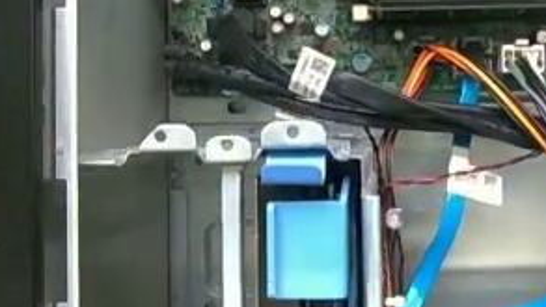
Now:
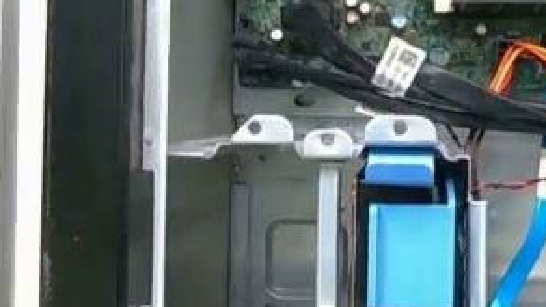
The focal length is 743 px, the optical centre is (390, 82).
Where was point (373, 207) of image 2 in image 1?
[270, 205]
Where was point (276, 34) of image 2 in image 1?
[205, 45]
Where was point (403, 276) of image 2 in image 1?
[299, 266]
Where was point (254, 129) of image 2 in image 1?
[160, 137]
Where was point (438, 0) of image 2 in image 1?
[356, 9]
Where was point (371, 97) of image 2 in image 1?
[291, 103]
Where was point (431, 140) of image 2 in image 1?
[321, 142]
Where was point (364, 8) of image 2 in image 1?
[288, 18]
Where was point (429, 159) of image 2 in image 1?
[320, 159]
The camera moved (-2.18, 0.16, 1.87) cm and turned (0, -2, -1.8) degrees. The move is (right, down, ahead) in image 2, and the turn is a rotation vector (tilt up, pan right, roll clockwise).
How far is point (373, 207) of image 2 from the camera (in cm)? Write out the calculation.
Same point in image 1: (270, 205)
Lens distortion: small
Corrected for the turn = (270, 205) rotated by (0, 2, 1.8) degrees = (293, 201)
Shift in x = 293 - 373 = -80 px
Pixels from centre = 293 - 390 = -97 px
Depth = (focal length * move right - pixels from centre * move ahead) / shift = (743 * (-2.18) - (-97) * 1.87) / (-80) = (-1619.74 - (-181.39)) / (-80) = -1438.35 / (-80) = 18.0 cm
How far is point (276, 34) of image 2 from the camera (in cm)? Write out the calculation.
Same point in image 1: (205, 45)
Lens distortion: small
Corrected for the turn = (205, 45) rotated by (0, 2, 1.8) degrees = (234, 40)
Shift in x = 234 - 276 = -42 px
Pixels from centre = 234 - 390 = -156 px
Depth = (focal length * move right - pixels from centre * move ahead) / shift = (743 * (-2.18) - (-156) * 1.87) / (-42) = (-1619.74 - (-291.72)) / (-42) = -1328.02 / (-42) = 31.6 cm
